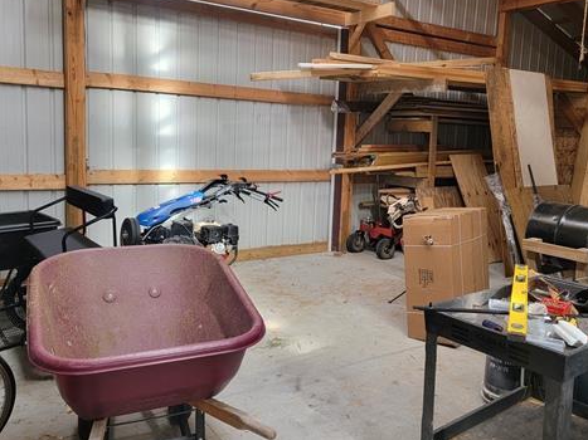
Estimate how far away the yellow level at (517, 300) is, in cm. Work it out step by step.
Edges: (524, 264), (516, 335)
True size ≈ 22.7 cm
Size in the image = √((524 − 516)² + (335 − 264)²) = 71 px
Focal length ≈ 520 px
Depth = focal length × true size ÷ size in the image = 520 × 22.7 ÷ 71 = 166.3 cm
